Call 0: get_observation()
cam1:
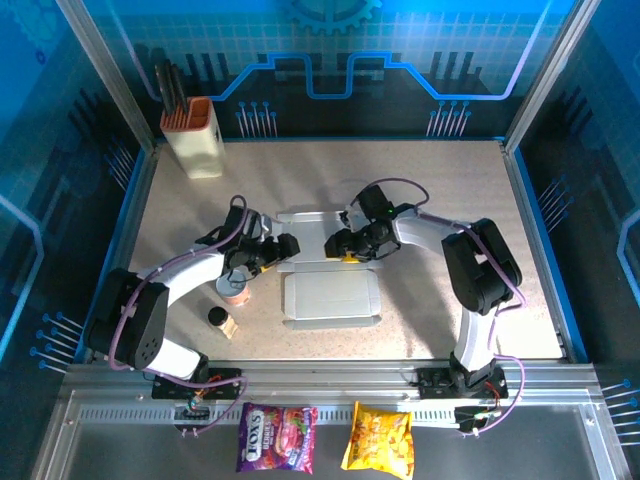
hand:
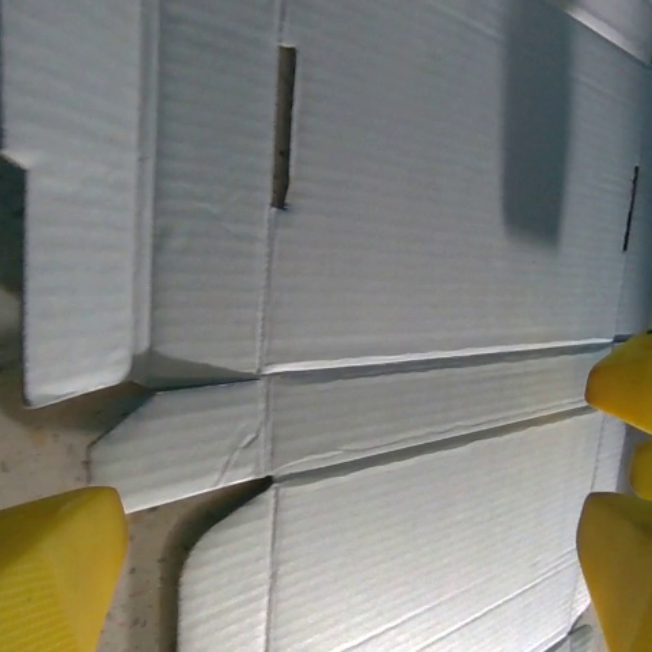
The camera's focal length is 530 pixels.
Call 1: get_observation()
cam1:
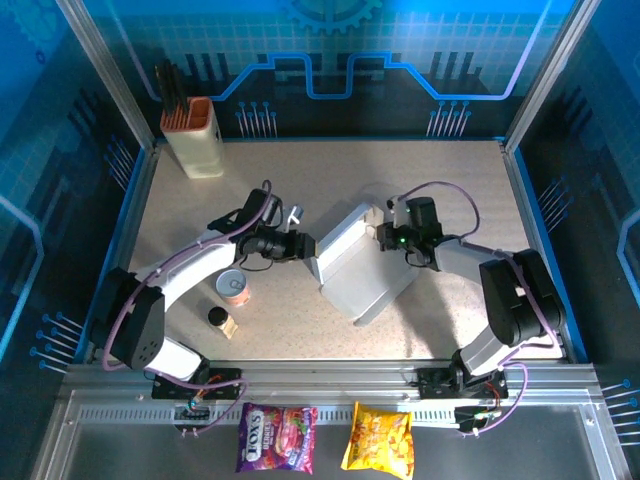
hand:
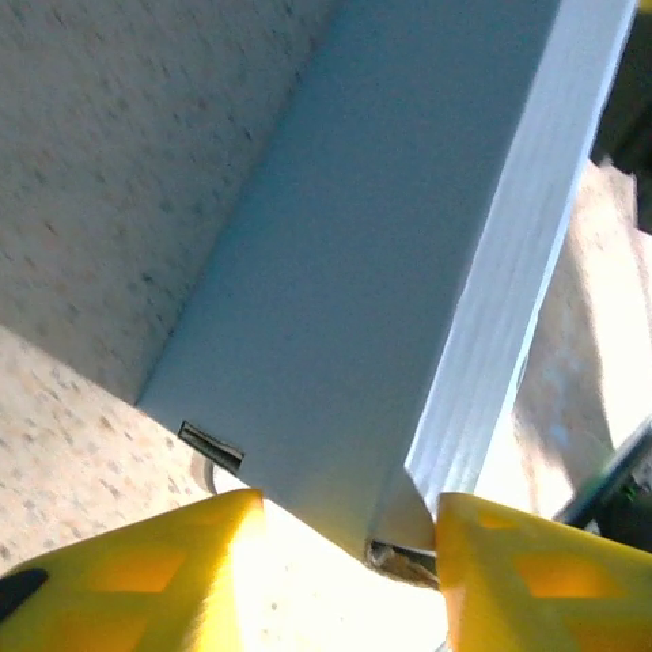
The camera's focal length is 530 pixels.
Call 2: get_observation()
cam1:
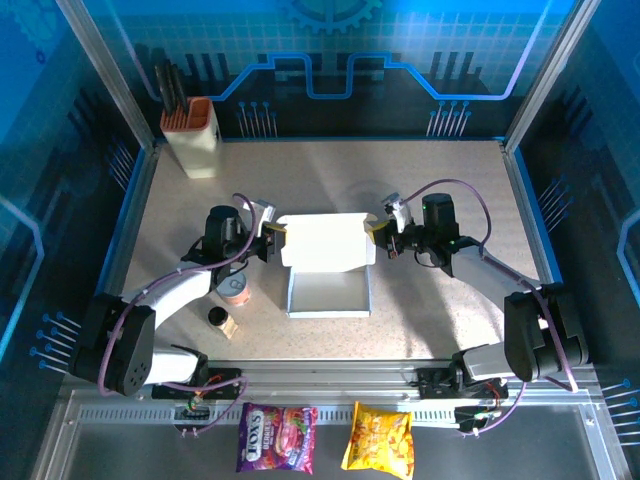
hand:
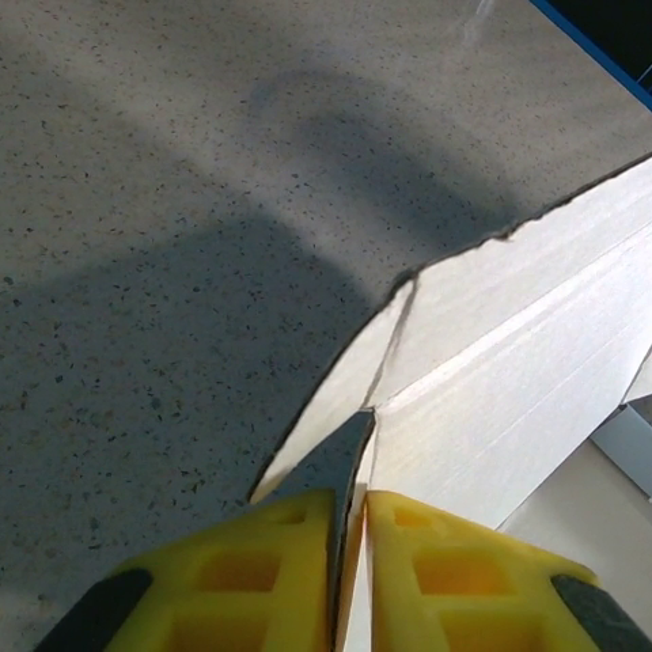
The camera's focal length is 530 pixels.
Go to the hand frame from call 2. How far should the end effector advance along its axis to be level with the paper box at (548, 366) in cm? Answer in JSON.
{"estimate_cm": 5.9}

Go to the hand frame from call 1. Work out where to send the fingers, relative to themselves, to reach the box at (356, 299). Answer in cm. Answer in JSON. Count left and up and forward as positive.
{"left_cm": -0.1, "up_cm": 2.3, "forward_cm": 4.4}

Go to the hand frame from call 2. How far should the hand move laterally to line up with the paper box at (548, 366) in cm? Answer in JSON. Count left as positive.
{"left_cm": -5.5}

